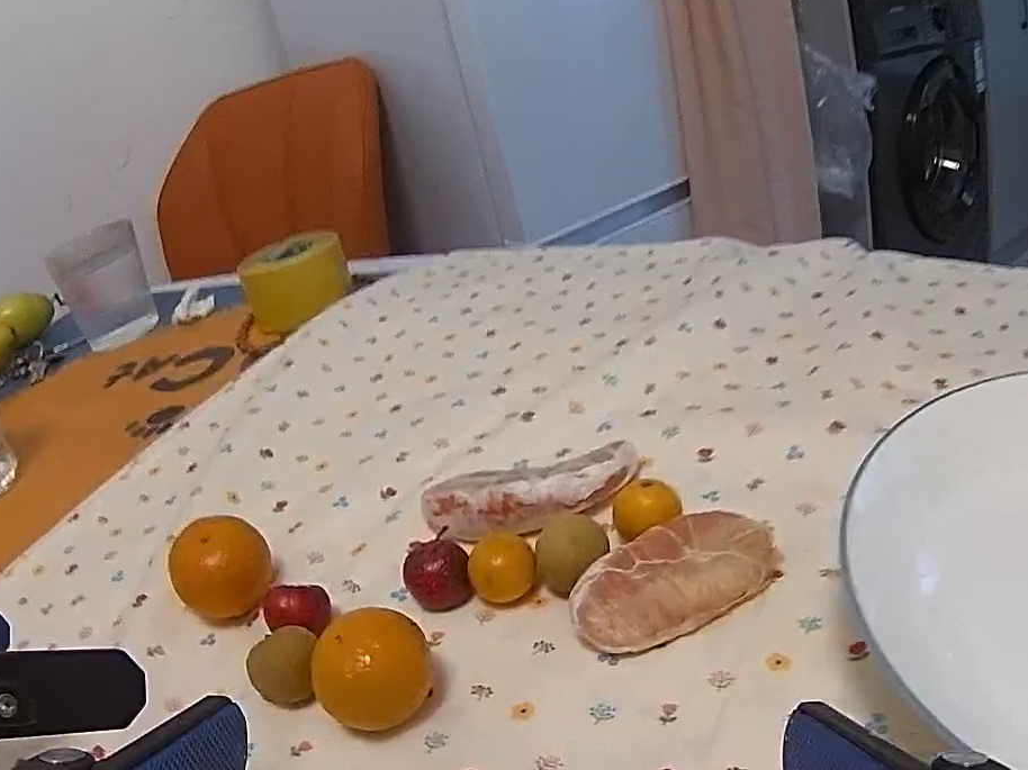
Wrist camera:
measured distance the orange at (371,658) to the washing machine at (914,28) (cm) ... 175.6
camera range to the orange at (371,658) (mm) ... 245
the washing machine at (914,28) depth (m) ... 1.374
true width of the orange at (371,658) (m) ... 0.038
